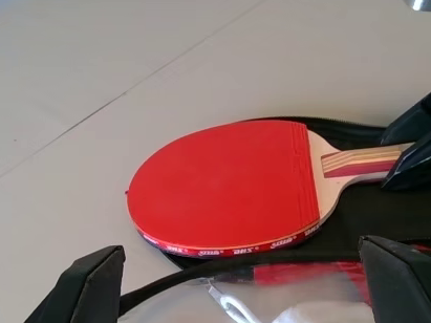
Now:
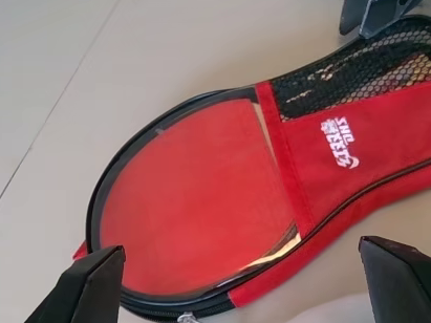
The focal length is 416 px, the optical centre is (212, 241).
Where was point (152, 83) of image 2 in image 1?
[254, 80]
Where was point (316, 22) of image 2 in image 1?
[421, 86]
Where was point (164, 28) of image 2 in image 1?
[282, 41]
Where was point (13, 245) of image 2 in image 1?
[74, 163]
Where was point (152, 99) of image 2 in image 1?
[249, 93]
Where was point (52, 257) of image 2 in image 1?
[106, 186]
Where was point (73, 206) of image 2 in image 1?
[143, 152]
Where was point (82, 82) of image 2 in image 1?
[191, 56]
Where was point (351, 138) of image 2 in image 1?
moved
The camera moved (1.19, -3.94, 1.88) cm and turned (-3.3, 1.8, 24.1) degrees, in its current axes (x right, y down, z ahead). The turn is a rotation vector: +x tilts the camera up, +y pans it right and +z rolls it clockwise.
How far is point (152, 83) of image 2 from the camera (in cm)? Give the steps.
Same point in image 1: (254, 80)
Lens distortion: small
Corrected for the turn = (254, 80) rotated by (3.3, -1.8, -24.1) degrees = (166, 52)
Shift in y = 52 − 83 = -31 px
Pixels from centre = 52 − 241 = -189 px
Depth = (focal length × move down − pixels from centre × move ahead) / shift = (416 × (-3.94) − (-189) × 1.88) / (-31) = (-1639.04 − (-355.32)) / (-31) = -1283.72 / (-31) = 41.4 cm
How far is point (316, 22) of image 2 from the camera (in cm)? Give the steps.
Same point in image 1: (421, 86)
Lens distortion: small
Corrected for the turn = (421, 86) rotated by (3.3, -1.8, -24.1) degrees = (324, -10)
Shift in y = -10 − 22 = -32 px
Pixels from centre = -10 − 241 = -251 px
Depth = (focal length × move down − pixels from centre × move ahead) / shift = (416 × (-3.94) − (-251) × 1.88) / (-32) = (-1639.04 − (-471.88)) / (-32) = -1167.16 / (-32) = 36.5 cm
